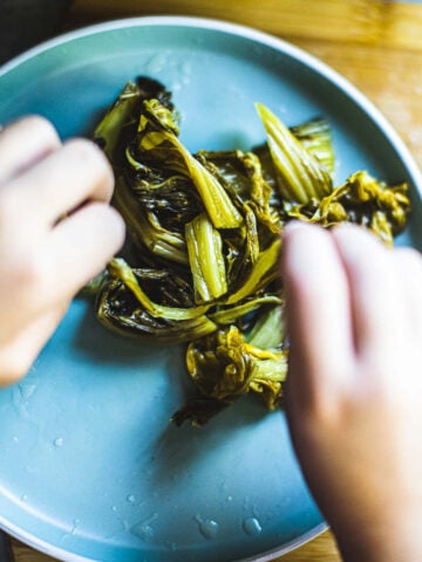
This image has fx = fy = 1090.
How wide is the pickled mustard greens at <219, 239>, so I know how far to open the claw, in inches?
That'd be about 5.3 in.
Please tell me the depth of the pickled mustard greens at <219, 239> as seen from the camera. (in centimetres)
Roughly 45.0 cm from the viewpoint.
